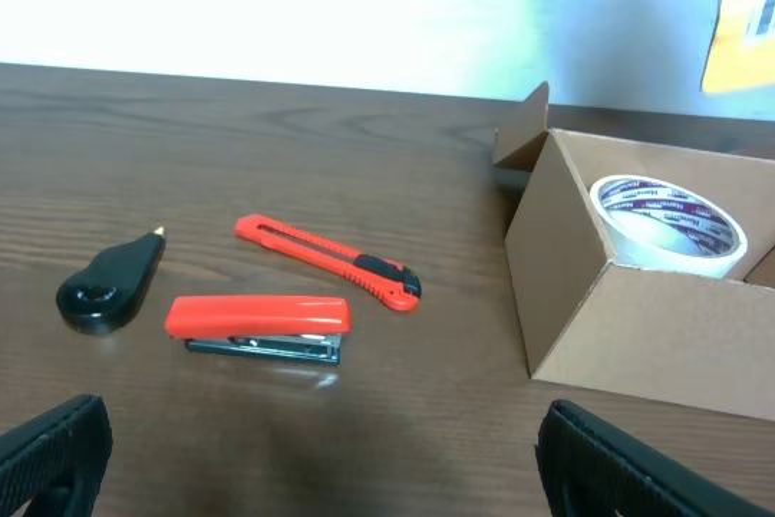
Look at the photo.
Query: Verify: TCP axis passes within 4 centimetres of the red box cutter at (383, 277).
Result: no
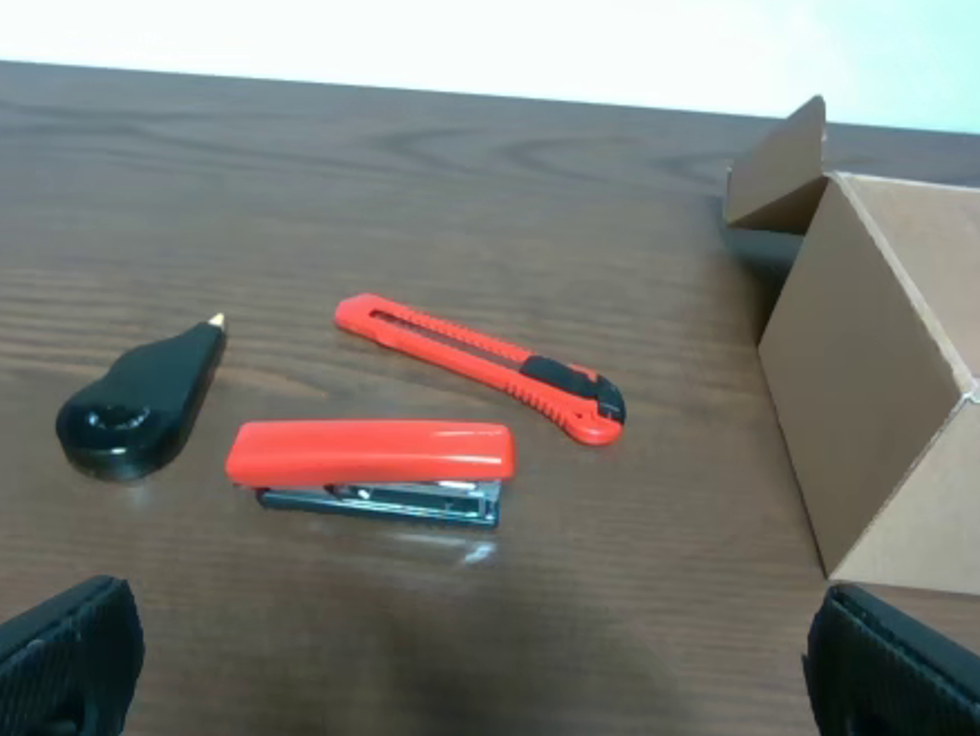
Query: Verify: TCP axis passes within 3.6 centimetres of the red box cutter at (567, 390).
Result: no
